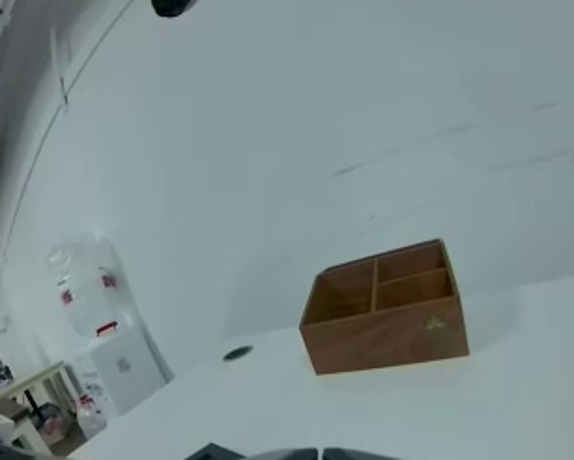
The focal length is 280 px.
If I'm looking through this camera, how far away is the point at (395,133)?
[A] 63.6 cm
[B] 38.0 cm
A
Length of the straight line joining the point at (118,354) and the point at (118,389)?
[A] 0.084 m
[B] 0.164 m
B
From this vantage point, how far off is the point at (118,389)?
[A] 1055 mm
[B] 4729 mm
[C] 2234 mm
A
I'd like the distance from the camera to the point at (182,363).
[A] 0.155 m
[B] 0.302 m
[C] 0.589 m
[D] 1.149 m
D
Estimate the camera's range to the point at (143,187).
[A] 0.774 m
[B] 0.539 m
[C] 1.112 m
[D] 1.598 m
C
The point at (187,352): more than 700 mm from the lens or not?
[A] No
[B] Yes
B
